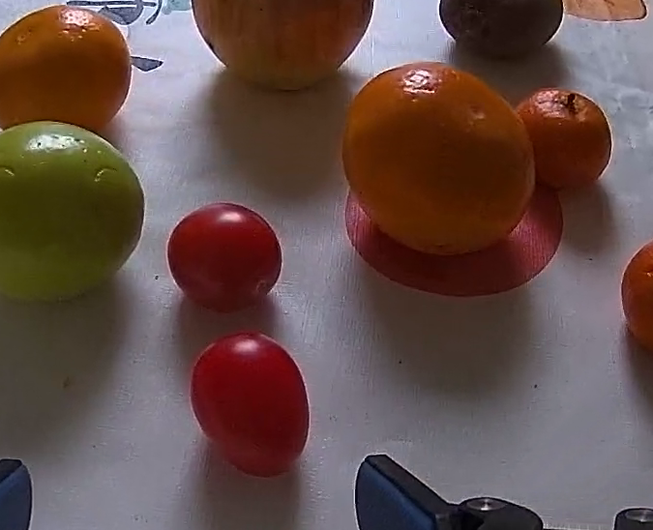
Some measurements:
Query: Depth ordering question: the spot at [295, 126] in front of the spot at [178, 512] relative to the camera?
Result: No
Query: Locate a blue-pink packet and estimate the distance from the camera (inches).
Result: Not in view
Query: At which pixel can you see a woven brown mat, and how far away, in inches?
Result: Not in frame
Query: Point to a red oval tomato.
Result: [251, 403]
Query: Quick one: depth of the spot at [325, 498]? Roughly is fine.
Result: 7 inches
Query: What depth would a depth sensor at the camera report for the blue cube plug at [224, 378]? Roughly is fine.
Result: Blue cube plug not visible
